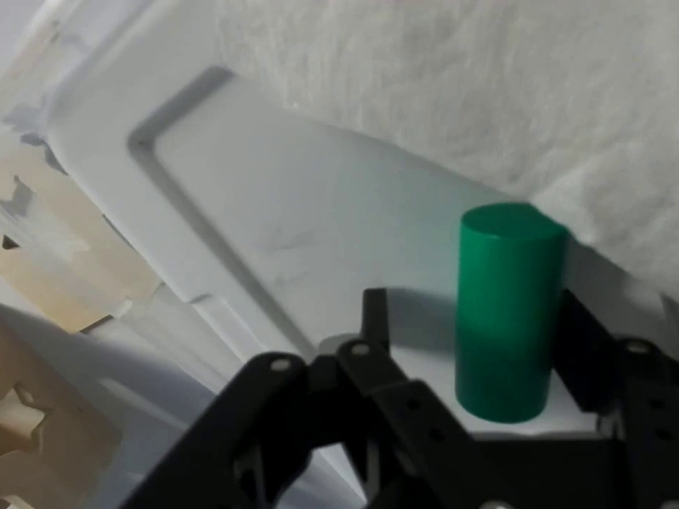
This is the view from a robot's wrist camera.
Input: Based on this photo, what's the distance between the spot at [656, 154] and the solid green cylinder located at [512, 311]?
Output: 0.057 m
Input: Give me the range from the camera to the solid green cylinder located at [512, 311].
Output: 0.134 m
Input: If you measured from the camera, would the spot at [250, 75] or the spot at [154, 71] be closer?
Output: the spot at [250, 75]
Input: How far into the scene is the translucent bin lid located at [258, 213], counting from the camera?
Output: 0.156 m
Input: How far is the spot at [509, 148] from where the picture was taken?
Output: 0.100 m
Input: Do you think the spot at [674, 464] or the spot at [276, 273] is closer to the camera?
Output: the spot at [674, 464]
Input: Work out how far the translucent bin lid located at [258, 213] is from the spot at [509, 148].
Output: 0.081 m
